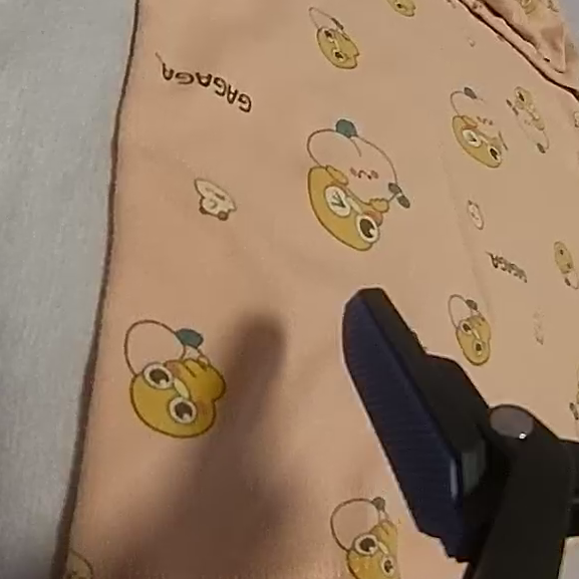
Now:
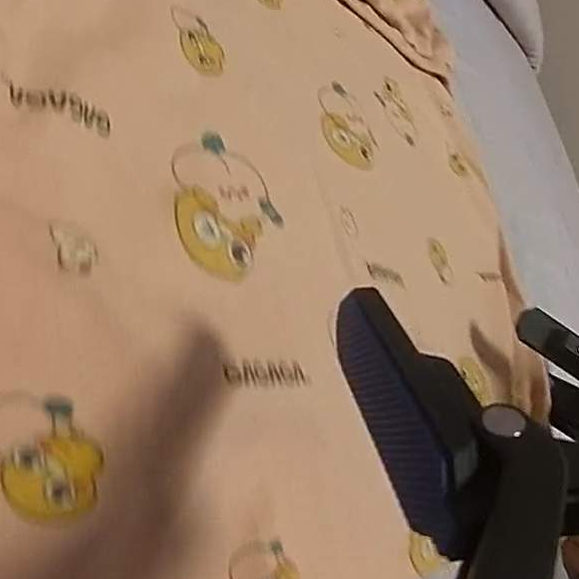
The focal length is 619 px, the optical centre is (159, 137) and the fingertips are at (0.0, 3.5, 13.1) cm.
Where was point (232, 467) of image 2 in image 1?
[344, 418]
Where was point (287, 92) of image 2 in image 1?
[419, 91]
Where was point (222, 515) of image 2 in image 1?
[328, 464]
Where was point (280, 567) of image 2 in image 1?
[380, 522]
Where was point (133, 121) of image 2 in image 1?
[273, 103]
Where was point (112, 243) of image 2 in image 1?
[250, 201]
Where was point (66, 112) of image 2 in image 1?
[212, 90]
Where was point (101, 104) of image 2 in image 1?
[243, 87]
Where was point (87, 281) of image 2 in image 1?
[227, 228]
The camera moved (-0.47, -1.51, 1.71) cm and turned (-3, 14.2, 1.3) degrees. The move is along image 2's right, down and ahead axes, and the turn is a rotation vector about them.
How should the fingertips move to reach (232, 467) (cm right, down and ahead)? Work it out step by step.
Same point in image 1: (344, 418)
Lens distortion: too large to triangulate
Estimated depth ≈ 12.2 cm
Right of the camera ≈ 1.6 cm
Down from the camera ≈ 7.3 cm
From the fingertips = (right, down, depth) - fingertips = (1.6, 7.3, 12.2) - (0.0, 3.5, 13.1) = (1.6, 3.8, -0.9) cm
Between the fingers? no
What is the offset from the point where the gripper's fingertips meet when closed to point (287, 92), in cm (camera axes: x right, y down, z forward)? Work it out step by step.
Same point in image 1: (419, 91)
Lens distortion: too large to triangulate
Estimated depth ≈ 22.1 cm
Right of the camera = (x - centre x) × depth / focal length = (287 - 159) × 22.1 / 619 = 4.6 cm
Down from the camera = (y - centre y) × depth / focal length = (92 - 137) × 22.1 / 619 = -1.6 cm
From the fingertips = (right, down, depth) - fingertips = (4.6, -1.6, 22.1) - (0.0, 3.5, 13.1) = (4.6, -5.1, 9.0) cm
Between the fingers? no
